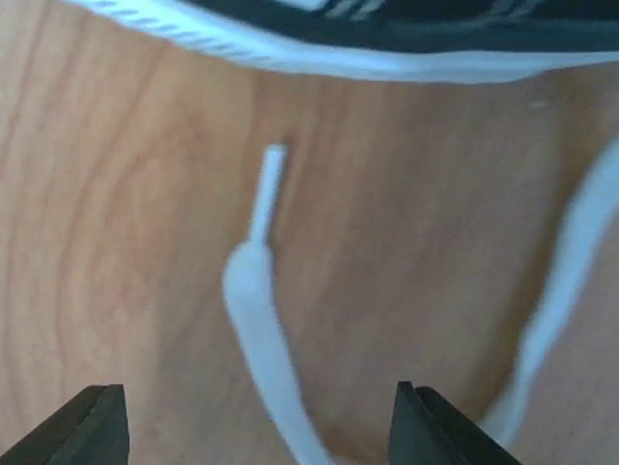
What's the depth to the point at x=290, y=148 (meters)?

0.100 meters

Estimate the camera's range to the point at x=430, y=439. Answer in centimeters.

7.6 centimeters

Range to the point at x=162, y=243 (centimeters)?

10.3 centimeters

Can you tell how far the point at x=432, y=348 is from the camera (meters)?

0.130 meters

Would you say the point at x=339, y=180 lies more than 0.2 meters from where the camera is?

no

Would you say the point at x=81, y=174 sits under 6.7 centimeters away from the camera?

no

